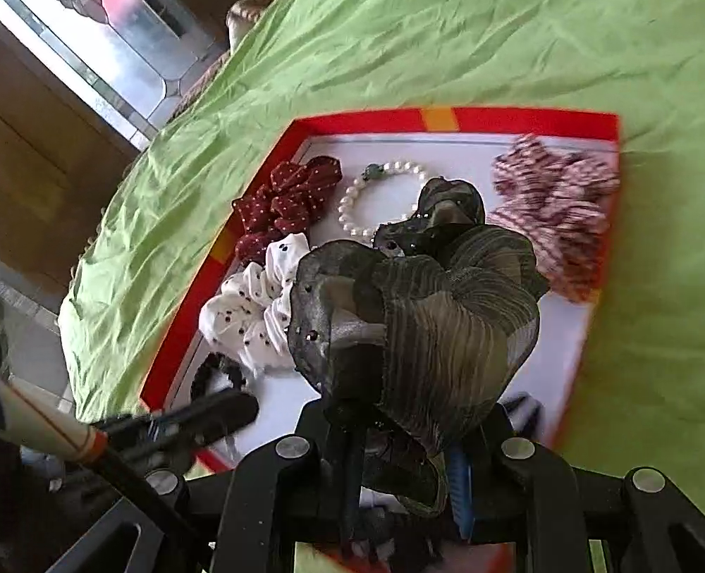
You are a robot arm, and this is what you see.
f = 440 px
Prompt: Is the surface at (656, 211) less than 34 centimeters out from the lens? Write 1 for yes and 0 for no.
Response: 1

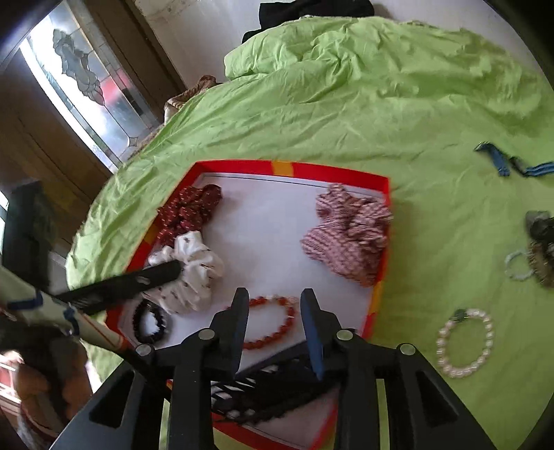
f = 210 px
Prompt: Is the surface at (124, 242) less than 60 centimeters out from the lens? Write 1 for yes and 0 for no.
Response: 1

